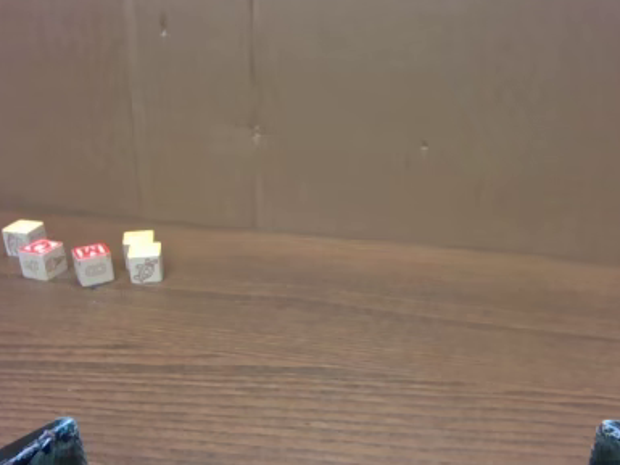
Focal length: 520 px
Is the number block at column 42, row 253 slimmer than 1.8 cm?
no
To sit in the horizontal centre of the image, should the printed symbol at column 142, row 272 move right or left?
right
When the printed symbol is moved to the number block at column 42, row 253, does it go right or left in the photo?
left
